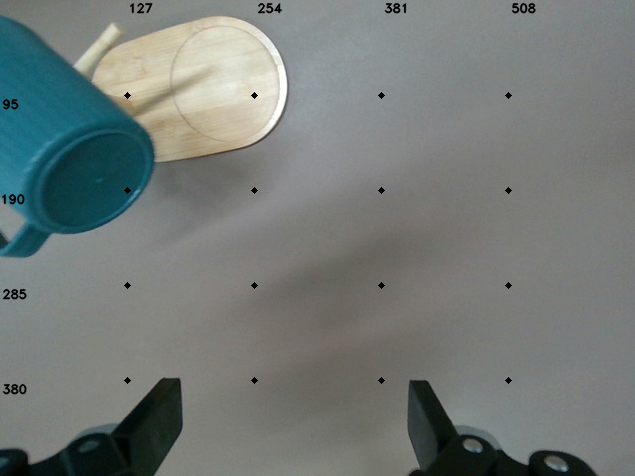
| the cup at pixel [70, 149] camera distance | 7.3 in. |
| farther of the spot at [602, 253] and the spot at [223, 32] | The spot at [602, 253]. |
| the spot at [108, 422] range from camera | 21.5 in. |
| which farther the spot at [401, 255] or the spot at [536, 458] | The spot at [401, 255]. |
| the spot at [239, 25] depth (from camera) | 15.9 in. |
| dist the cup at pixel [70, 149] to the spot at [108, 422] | 19.9 in. |
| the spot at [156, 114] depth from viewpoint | 16.9 in. |
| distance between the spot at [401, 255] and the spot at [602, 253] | 9.9 in. |
